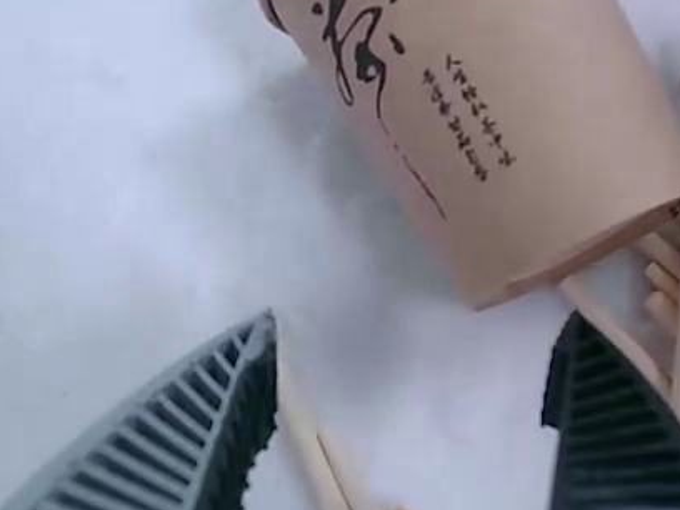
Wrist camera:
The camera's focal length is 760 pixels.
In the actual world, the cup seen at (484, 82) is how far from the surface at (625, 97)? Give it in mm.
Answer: The direct distance between the cup seen at (484, 82) and the surface at (625, 97) works out to 24 millimetres.
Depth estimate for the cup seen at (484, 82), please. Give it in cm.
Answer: The cup seen at (484, 82) sits 12.6 centimetres from the camera.
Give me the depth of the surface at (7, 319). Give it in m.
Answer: The surface at (7, 319) sits 0.170 metres from the camera.
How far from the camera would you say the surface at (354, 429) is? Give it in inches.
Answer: The depth of the surface at (354, 429) is 6.3 inches.
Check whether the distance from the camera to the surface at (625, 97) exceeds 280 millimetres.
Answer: No
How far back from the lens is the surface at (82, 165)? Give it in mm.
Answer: From where the picture was taken, the surface at (82, 165) is about 182 millimetres away.
